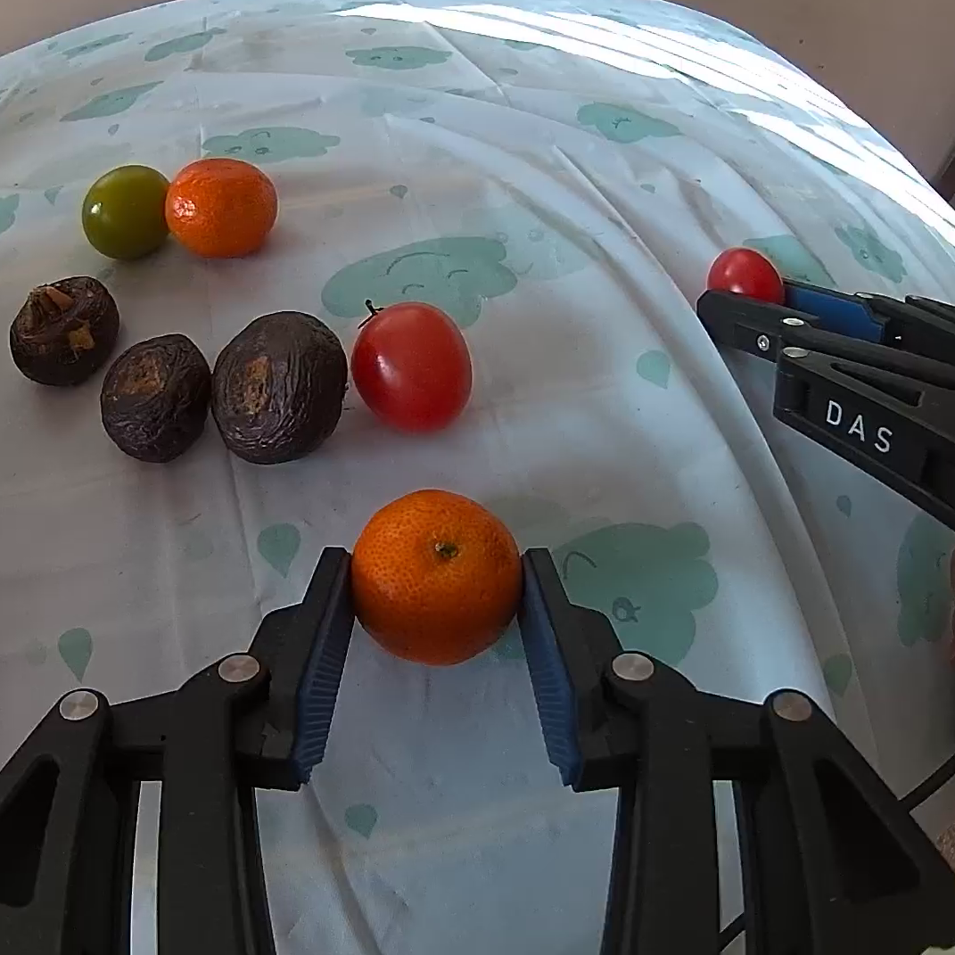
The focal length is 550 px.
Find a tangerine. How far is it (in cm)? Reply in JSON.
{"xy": [432, 563], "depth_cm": 10.4}
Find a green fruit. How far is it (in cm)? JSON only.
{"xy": [126, 226], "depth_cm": 16.5}
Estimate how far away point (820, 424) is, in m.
0.110
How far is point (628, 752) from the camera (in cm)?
6.3
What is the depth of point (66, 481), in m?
0.135
